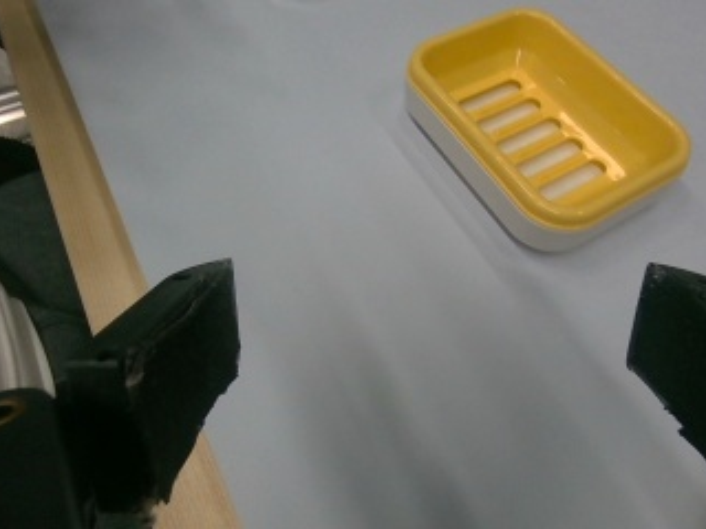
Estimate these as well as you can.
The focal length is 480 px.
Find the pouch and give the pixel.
No pouch visible.

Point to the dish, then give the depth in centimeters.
[548, 122], 25.6cm

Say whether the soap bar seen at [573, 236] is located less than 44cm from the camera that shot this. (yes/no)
Soap bar not visible.

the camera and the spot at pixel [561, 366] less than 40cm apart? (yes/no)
Yes.

